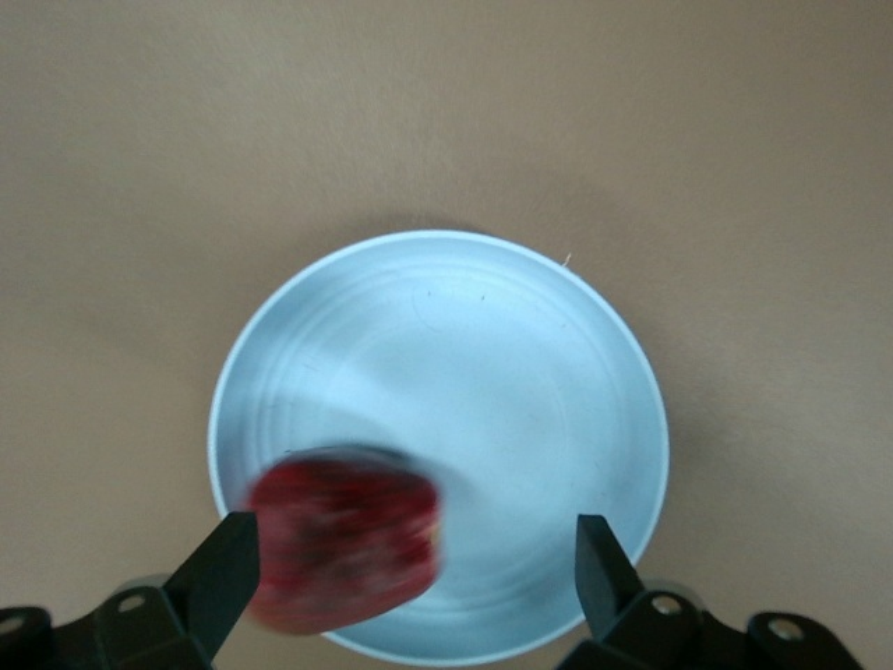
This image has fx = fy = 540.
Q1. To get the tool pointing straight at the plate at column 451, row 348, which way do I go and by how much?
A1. Right: 0.4 inches, up: 2.0 inches

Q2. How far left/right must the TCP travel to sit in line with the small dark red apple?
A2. Left: 1.1 inches

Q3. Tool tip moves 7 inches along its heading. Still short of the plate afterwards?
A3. No

